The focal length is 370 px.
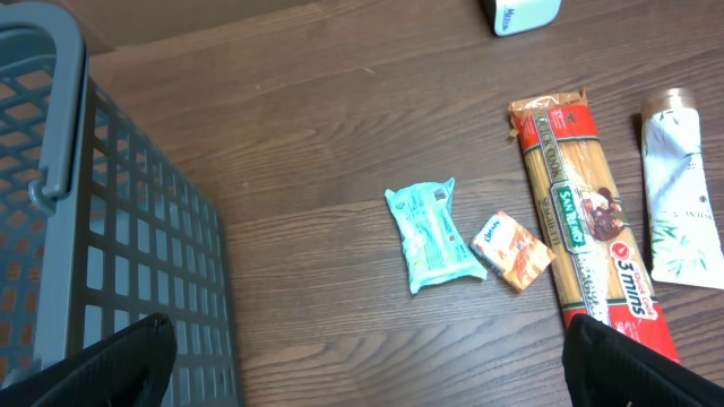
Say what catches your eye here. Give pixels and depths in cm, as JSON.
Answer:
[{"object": "orange packet", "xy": [511, 250], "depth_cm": 38.6}, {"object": "teal packet", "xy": [432, 234], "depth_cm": 40.6}]

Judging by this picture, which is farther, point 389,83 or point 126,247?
point 389,83

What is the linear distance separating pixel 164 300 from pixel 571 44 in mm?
574

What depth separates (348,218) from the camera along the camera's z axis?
0.459 m

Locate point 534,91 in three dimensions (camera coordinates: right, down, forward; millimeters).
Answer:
(226, -150, 484)

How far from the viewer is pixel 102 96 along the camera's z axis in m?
0.273

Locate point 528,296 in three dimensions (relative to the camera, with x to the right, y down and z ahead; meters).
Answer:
(0.177, 0.099, 0.393)

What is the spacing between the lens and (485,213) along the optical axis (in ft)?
1.424

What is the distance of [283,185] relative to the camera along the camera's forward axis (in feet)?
1.612

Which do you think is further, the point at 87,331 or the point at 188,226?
the point at 188,226

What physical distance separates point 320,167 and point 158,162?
0.675 ft

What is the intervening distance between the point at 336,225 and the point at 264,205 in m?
0.104

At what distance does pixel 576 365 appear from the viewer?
87mm

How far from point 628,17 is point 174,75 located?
27.17 inches

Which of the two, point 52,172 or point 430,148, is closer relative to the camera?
point 52,172

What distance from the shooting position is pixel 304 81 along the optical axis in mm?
554

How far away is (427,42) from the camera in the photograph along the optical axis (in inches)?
21.44

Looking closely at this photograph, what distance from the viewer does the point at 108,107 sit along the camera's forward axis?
27.6 centimetres
